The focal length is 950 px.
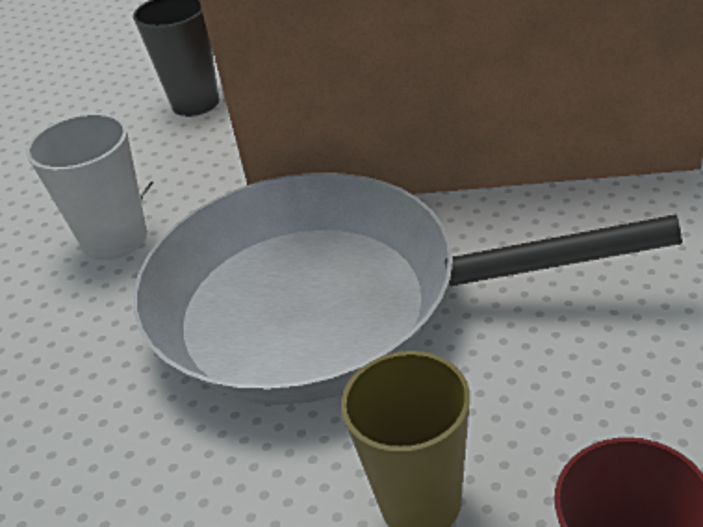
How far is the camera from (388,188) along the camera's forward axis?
786 mm

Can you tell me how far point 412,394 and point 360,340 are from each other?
0.454ft

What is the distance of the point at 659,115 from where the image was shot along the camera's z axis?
78.5 cm

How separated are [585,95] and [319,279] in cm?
26.6

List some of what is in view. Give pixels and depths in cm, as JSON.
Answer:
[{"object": "cup", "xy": [91, 186], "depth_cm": 77.5}]

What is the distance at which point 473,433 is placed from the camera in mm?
640

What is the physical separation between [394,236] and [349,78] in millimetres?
133

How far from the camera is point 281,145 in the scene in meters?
0.818

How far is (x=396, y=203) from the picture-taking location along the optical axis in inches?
30.83

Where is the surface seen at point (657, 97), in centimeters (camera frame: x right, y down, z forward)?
(25.4, -13.8, 77.3)

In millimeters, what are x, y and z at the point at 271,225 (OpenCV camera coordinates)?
(-67, -32, 819)

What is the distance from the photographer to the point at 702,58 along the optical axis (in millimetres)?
748

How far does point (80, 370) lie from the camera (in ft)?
2.422

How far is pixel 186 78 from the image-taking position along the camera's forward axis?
96.2cm
